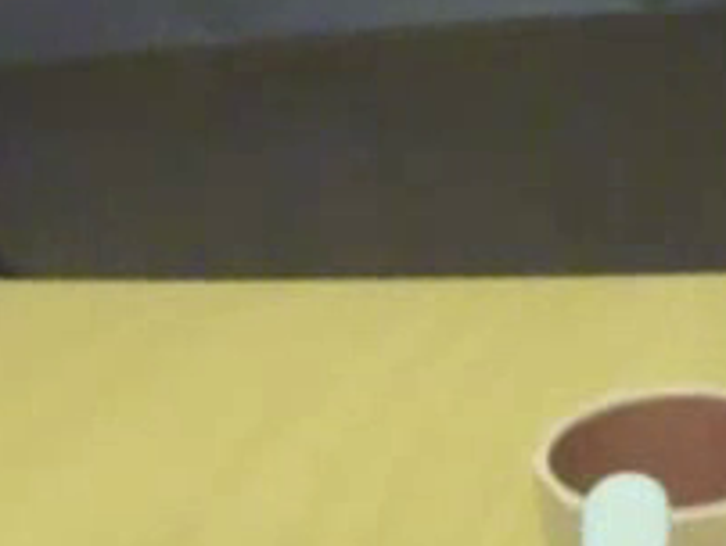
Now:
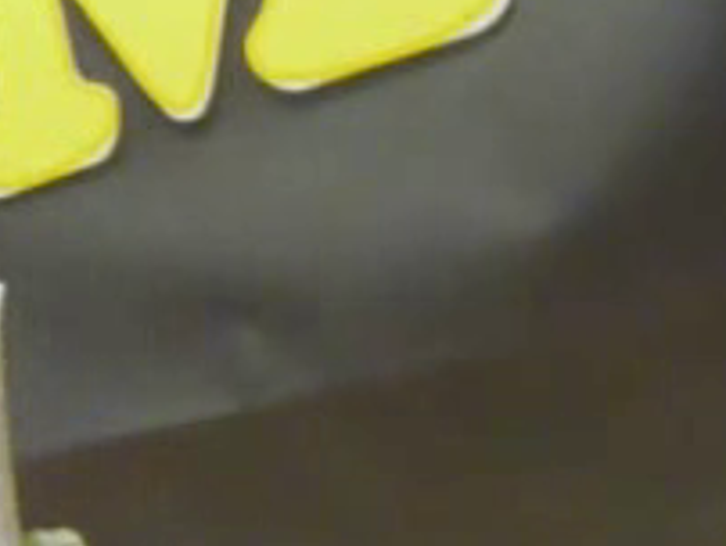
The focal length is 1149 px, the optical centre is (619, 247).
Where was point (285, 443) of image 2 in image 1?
[671, 57]
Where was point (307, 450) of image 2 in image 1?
[690, 67]
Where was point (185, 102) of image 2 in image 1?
out of view
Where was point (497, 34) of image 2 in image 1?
out of view
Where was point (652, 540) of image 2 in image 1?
out of view
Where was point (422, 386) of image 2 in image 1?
out of view
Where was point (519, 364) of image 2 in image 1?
out of view
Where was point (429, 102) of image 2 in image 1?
out of view
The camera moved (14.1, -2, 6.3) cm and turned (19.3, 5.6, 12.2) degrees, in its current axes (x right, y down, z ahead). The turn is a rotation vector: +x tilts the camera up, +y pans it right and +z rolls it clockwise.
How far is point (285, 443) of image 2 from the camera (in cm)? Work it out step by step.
Match in image 1: (671, 57)
Lens distortion: too large to triangulate
Estimated depth ≈ 58.8 cm
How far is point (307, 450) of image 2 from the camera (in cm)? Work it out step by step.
Match in image 1: (690, 67)
Lens distortion: too large to triangulate
Estimated depth ≈ 58.7 cm
